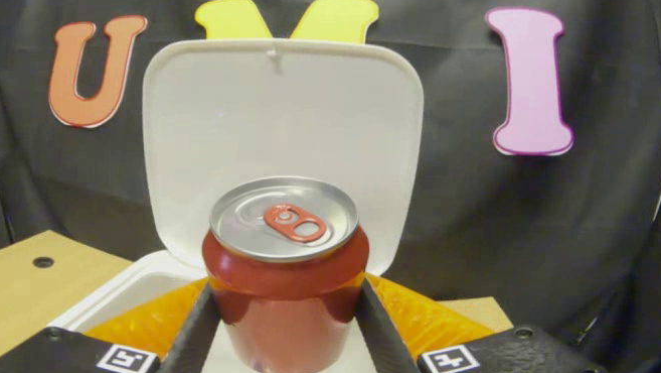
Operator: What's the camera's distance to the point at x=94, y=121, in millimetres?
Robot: ~560 mm
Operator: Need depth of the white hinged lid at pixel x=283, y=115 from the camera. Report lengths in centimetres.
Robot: ~19.8 cm
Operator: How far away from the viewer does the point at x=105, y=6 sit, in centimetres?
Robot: ~50.3 cm
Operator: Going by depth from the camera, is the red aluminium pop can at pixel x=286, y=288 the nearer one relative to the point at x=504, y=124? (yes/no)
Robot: Yes
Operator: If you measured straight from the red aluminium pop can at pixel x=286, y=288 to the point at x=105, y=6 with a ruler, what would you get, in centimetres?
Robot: ~81.8 cm
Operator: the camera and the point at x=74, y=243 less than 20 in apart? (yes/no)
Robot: No
